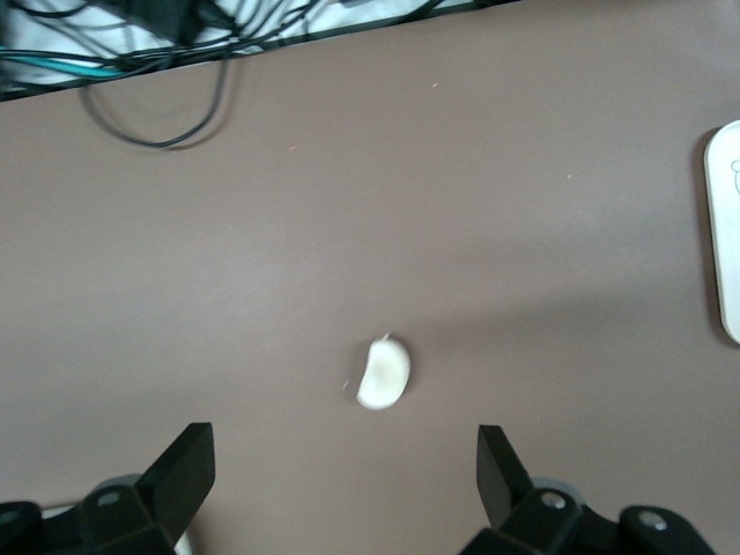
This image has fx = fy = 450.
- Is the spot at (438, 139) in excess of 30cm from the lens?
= Yes.
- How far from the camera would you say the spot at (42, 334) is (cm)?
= 46.8
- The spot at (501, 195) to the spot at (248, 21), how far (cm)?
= 31.0
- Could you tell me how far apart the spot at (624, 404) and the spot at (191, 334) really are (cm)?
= 44.5
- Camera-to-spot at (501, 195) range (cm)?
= 44.6
